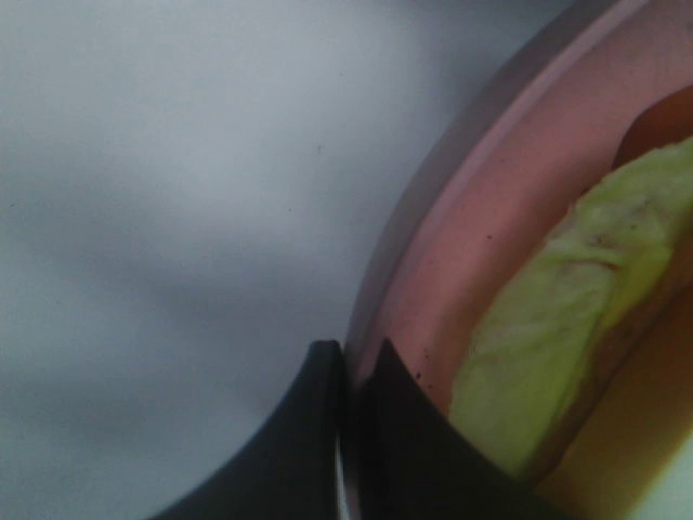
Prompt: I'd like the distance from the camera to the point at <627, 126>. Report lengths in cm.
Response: 12.1cm or so.

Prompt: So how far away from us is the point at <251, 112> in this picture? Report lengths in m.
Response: Roughly 0.208m.

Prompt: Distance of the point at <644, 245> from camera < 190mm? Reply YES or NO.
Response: YES

